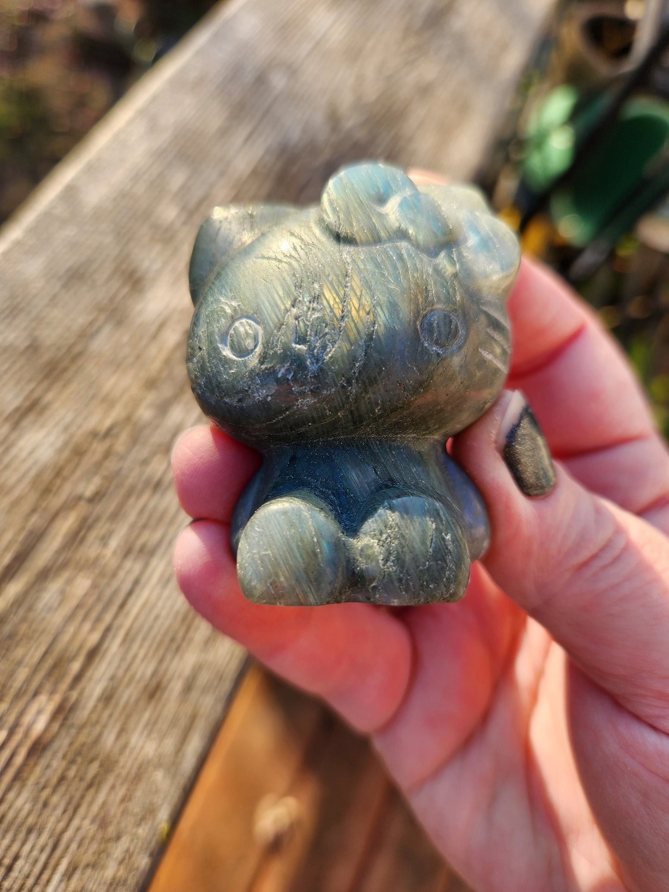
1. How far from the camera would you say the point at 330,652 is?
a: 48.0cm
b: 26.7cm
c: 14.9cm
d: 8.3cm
c
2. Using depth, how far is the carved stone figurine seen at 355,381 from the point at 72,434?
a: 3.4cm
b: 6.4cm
b
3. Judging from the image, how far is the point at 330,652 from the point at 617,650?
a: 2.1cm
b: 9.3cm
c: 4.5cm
c
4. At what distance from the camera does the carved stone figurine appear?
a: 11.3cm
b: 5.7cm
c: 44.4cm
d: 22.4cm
a
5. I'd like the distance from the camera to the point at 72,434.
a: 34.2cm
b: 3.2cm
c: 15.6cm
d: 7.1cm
c
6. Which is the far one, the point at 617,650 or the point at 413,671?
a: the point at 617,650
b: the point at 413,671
b
